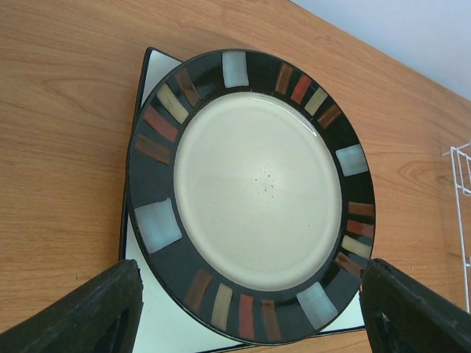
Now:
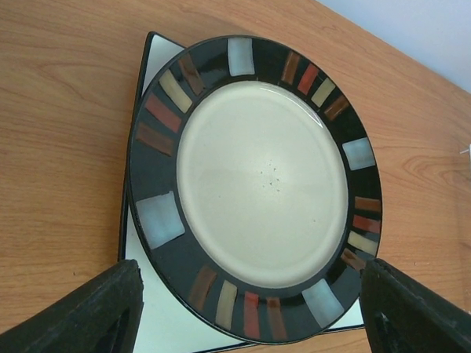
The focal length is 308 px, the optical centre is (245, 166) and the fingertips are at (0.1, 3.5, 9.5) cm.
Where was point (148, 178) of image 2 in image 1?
[147, 186]
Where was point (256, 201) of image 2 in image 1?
[251, 207]
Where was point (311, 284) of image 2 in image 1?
[305, 287]
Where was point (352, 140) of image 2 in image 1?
[345, 147]
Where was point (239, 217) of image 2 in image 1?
[235, 223]
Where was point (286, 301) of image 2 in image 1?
[281, 304]
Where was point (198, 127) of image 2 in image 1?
[194, 137]
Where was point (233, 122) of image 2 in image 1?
[228, 132]
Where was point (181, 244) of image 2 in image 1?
[178, 248]
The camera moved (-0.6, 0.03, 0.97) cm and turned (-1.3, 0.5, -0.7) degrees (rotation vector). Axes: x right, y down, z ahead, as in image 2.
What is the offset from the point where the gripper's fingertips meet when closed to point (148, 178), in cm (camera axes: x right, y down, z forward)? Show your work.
In image 1: (147, 186)
Lens distortion: small
With the camera's turn undone = (147, 186) rotated by (1.3, -0.5, 0.7) degrees = (144, 178)
Parallax in x = 144 - 148 = -4 px, too small to triangulate
Estimated depth: about 17.6 cm
Right of the camera = (x - centre x) * depth / focal length = (148 - 245) * 17.6 / 308 = -5.5 cm
Down from the camera = (y - centre y) * depth / focal length = (178 - 166) * 17.6 / 308 = 0.7 cm
From the fingertips = (right, down, depth) - fingertips = (-5.5, 0.7, 17.6) - (0.1, 3.5, 9.5) = (-5.6, -2.8, 8.1) cm
Would the fingertips close on that exact spot? no
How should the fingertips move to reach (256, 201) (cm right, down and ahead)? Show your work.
In image 1: (251, 207)
Lens distortion: small
With the camera's turn undone = (251, 207) rotated by (1.3, -0.5, 0.7) degrees = (248, 200)
Parallax in x = 248 - 256 = -8 px, too small to triangulate
Estimated depth: about 22.5 cm
Right of the camera = (x - centre x) * depth / focal length = (256 - 245) * 22.5 / 308 = 0.8 cm
Down from the camera = (y - centre y) * depth / focal length = (201 - 166) * 22.5 / 308 = 2.6 cm
From the fingertips = (right, down, depth) - fingertips = (0.8, 2.6, 22.5) - (0.1, 3.5, 9.5) = (0.7, -0.9, 13.0) cm
Would the fingertips close on that exact spot? no
